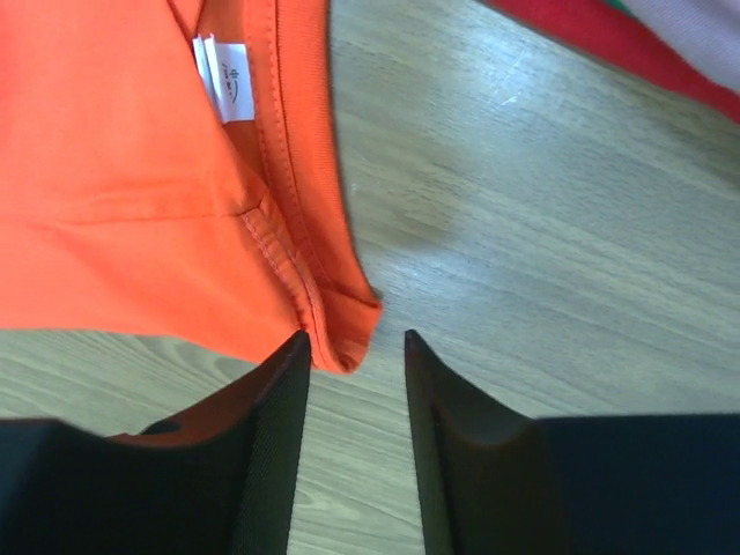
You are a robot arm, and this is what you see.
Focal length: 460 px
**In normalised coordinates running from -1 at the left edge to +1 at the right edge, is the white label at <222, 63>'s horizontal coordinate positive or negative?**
negative

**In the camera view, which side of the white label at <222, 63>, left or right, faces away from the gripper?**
left

